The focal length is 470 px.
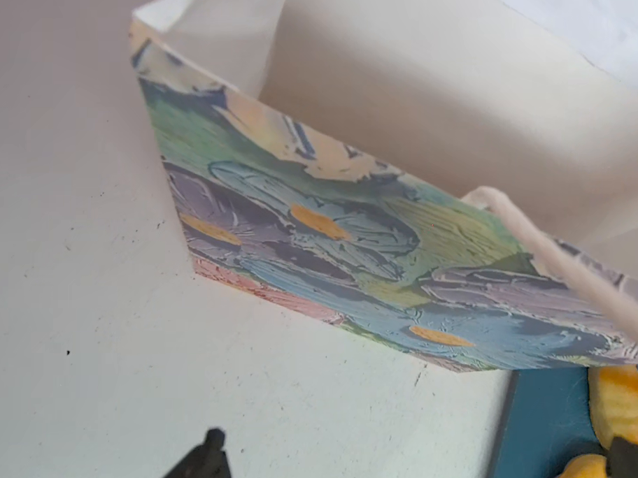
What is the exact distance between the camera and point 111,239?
1.109 feet

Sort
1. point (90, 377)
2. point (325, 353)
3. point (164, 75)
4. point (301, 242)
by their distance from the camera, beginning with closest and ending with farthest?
1. point (164, 75)
2. point (301, 242)
3. point (90, 377)
4. point (325, 353)

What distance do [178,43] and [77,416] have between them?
27.6 cm

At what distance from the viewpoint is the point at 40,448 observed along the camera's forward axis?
310mm

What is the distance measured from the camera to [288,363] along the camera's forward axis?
34.1cm

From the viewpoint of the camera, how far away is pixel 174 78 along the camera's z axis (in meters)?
0.092

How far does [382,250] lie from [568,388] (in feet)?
1.043

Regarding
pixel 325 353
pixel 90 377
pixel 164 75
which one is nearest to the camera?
pixel 164 75

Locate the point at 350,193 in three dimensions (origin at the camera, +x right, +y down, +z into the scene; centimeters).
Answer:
(0.8, -1.1, 11.4)

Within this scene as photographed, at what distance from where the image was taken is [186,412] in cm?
32.6

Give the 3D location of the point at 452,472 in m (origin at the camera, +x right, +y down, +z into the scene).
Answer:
(0.101, 0.162, 0.346)

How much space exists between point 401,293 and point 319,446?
190 millimetres

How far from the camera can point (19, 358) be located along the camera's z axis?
0.318 meters

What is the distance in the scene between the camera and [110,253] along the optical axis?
33.6 cm

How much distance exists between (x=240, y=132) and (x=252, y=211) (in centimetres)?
5.6

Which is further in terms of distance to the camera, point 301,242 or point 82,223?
point 82,223

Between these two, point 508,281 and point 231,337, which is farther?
point 231,337

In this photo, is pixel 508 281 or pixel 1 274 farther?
pixel 1 274

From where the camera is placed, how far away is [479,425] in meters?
0.356

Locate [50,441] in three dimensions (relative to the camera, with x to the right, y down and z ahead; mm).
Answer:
(-147, 106, 312)

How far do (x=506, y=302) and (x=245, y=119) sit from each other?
0.350ft

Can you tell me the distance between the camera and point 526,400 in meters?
0.362

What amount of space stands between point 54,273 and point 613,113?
32.9 centimetres
